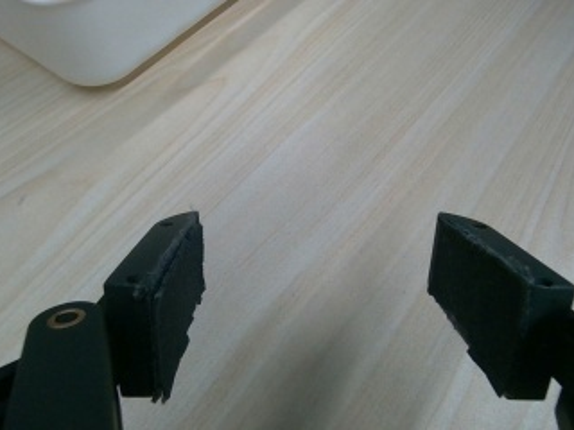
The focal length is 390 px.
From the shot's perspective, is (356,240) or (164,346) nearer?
(164,346)

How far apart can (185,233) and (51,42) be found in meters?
0.13

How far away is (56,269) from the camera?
0.14 metres

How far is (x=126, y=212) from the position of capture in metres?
0.15

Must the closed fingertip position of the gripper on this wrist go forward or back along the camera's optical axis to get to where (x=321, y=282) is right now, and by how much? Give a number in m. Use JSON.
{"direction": "forward", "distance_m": 0.028}

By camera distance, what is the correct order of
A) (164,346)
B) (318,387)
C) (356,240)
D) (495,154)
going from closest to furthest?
1. (164,346)
2. (318,387)
3. (356,240)
4. (495,154)

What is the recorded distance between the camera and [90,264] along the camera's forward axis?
14.3cm

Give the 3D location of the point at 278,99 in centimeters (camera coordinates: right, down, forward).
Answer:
(-0.4, -5.5, 18.5)

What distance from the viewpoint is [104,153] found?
0.17 m

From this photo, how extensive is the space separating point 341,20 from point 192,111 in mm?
102

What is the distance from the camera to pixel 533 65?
20.0 cm

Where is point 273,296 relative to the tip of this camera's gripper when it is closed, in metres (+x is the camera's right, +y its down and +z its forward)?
(-0.014, 0.023, 0.025)

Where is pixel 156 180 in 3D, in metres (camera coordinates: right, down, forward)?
(-0.054, -0.015, 0.162)

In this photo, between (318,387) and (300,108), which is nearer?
(318,387)

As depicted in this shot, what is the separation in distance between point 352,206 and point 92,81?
13.0 cm

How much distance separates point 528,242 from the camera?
15.0 cm

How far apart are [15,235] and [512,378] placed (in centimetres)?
16.7

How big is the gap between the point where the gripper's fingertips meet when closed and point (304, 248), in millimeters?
36

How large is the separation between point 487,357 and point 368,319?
57 millimetres

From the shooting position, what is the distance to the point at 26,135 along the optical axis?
0.17 meters

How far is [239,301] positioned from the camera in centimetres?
13.7

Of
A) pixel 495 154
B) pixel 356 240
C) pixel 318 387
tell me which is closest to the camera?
pixel 318 387

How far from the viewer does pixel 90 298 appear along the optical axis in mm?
136

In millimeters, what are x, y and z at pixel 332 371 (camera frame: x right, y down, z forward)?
(15, 51, 126)

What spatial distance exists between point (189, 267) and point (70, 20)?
0.12 m

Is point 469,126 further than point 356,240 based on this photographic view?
Yes

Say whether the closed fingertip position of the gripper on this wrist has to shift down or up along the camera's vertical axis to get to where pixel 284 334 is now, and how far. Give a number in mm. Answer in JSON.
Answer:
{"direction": "down", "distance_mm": 34}
